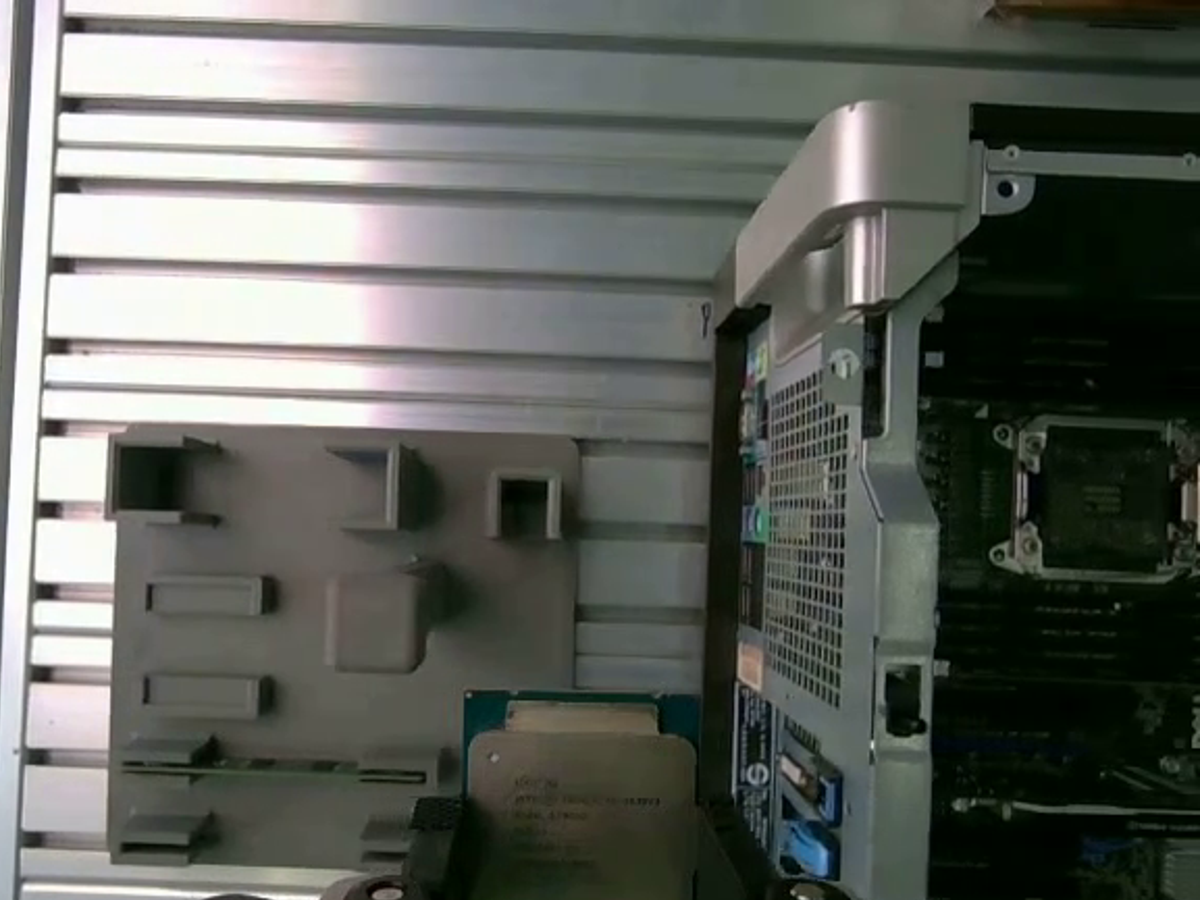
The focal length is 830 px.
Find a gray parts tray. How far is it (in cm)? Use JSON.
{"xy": [379, 587], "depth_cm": 25.1}
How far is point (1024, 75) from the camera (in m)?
0.403
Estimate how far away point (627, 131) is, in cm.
40.2
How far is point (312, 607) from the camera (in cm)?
39.0
